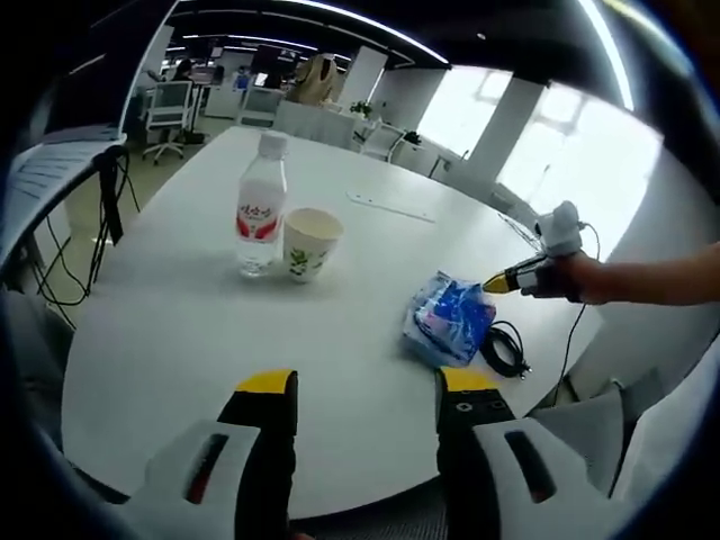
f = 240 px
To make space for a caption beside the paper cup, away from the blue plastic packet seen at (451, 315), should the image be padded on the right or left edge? left
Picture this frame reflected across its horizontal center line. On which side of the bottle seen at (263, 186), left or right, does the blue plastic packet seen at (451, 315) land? right
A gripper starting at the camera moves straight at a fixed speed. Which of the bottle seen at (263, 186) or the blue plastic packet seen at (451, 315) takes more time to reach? the blue plastic packet
